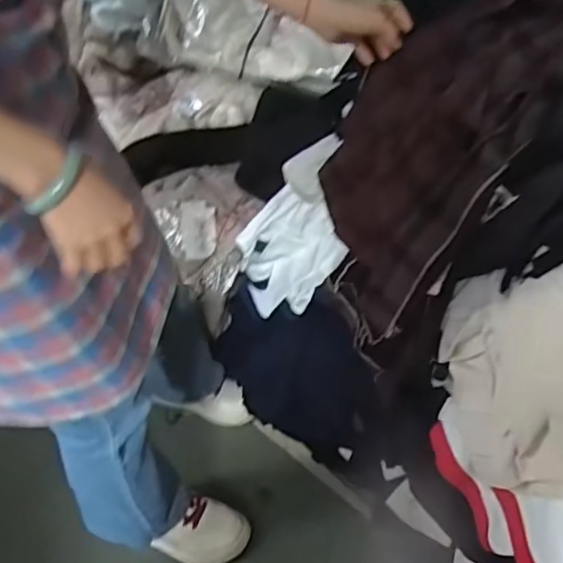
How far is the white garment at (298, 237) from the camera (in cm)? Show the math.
Edges: (339, 145), (249, 285)
Real span ≈ 26.6 cm
Apparent span = √((339 - 249)² + (285 - 145)²) = 166 px
Focal length ≈ 580 px
Distance from the camera = focal length × real span / apparent span = 580 × 26.6 / 166 = 92.9 cm
